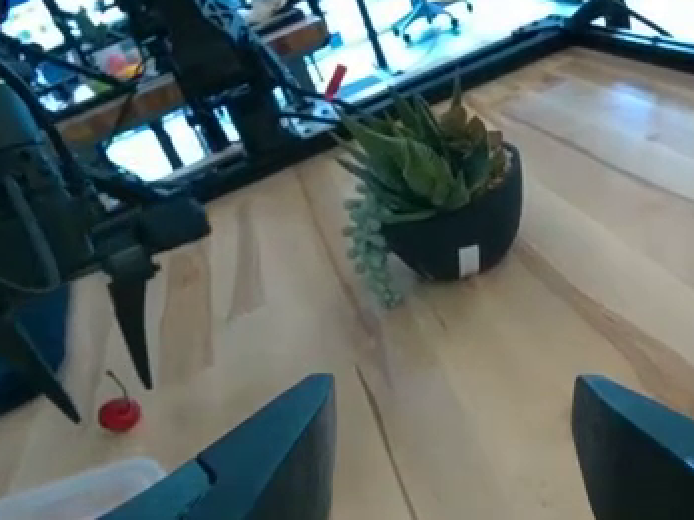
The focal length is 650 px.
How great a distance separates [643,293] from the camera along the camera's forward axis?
0.330 m

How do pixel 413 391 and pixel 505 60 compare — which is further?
pixel 505 60

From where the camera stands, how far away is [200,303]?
523mm

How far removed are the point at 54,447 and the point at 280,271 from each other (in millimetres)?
197

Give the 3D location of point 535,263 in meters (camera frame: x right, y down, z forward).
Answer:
(0.117, 0.003, 0.392)

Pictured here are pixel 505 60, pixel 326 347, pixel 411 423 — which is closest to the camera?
pixel 411 423

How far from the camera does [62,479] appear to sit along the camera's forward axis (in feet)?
1.281

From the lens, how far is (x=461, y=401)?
1.031 ft

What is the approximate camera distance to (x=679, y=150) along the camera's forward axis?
1.454ft

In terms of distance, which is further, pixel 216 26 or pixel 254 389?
pixel 216 26

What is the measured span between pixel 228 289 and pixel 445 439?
0.898 feet

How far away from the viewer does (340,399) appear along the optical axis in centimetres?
35.2

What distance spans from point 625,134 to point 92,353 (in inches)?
17.73

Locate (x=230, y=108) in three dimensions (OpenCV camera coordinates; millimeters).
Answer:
(-121, -160, 711)

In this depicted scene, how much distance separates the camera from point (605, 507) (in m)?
0.089

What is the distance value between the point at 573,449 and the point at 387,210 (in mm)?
177

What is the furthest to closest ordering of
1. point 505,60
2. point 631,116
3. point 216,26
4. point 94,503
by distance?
point 505,60 > point 216,26 > point 631,116 > point 94,503

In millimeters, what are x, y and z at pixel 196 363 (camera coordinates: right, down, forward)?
(-100, 71, 446)

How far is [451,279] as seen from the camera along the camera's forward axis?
410 millimetres

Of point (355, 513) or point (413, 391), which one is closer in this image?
point (355, 513)

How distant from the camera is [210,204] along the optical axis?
72.8 centimetres

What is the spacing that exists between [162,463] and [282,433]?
315 millimetres

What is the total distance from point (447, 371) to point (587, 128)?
0.971ft
